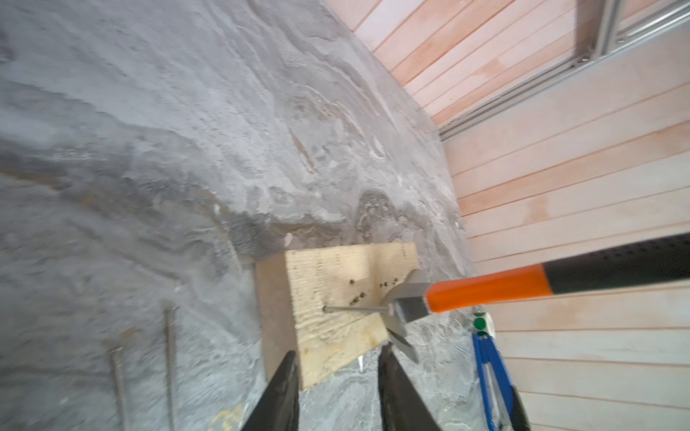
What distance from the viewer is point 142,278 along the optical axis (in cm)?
12.8

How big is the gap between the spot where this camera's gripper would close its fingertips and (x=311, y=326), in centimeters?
6.1

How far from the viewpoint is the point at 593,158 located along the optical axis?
1.838 ft

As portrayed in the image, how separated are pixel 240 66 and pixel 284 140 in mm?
69

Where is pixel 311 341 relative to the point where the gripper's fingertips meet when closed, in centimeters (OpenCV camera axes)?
(-1.7, 1.9, 5.4)

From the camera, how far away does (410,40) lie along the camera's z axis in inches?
19.09

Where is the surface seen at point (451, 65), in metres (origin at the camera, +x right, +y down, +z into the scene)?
(0.261, -0.334, 0.557)

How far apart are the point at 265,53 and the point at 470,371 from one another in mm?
538

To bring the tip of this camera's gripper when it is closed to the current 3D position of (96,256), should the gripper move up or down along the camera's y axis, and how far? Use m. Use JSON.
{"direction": "up", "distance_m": 0.034}

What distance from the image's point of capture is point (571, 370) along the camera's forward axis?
0.563 metres

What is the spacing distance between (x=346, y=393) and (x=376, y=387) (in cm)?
4.4

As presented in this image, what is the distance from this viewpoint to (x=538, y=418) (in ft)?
1.943

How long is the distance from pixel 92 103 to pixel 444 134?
810 mm

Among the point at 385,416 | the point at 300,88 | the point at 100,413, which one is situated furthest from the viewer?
the point at 300,88

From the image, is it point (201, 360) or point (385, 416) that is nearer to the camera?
point (385, 416)

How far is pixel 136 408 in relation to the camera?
4.49 inches

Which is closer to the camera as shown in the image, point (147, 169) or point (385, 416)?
point (385, 416)

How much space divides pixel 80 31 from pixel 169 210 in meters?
0.105

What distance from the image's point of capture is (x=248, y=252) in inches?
6.92

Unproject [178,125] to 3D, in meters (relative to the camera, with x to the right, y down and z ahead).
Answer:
(-0.108, -0.060, 0.163)

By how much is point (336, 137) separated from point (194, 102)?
0.535 feet

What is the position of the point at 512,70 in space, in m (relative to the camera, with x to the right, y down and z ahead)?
(0.429, -0.346, 0.596)

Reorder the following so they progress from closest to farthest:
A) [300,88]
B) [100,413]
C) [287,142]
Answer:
[100,413]
[287,142]
[300,88]

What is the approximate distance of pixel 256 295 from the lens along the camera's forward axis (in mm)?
173

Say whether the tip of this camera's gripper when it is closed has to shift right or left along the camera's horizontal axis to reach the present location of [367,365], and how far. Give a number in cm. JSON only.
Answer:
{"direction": "right", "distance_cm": 2.8}

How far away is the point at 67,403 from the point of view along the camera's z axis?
3.93 inches
